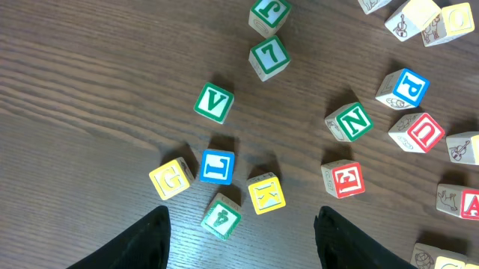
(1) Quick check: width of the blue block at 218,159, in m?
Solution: 0.030 m
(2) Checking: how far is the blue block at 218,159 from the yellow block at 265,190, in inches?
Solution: 2.1 in
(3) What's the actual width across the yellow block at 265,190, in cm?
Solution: 2.9 cm
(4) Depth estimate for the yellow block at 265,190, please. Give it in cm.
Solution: 23.3 cm
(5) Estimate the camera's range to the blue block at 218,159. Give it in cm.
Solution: 23.2 cm
